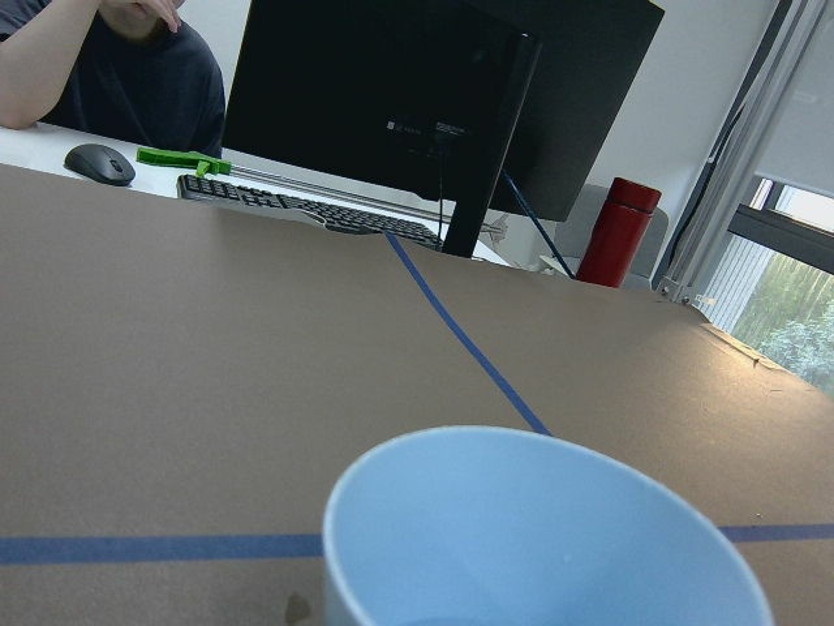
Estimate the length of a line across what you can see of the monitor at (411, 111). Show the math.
Physical size ≈ 29.3 cm
Edge pixels: (240, 54), (508, 144)
Apparent size = √((508 − 240)² + (144 − 54)²) = 283 px
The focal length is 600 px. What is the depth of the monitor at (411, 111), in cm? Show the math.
Depth = focal length × physical size ÷ apparent size = 600 × 29.3 ÷ 283 = 62.1 cm
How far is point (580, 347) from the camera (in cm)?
48.4
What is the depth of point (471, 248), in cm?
70.8
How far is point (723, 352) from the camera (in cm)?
59.7
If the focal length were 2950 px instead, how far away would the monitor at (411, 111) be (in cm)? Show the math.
Depth = focal length × physical size ÷ apparent size = 2950 × 29.3 ÷ 283 = 305.4 cm
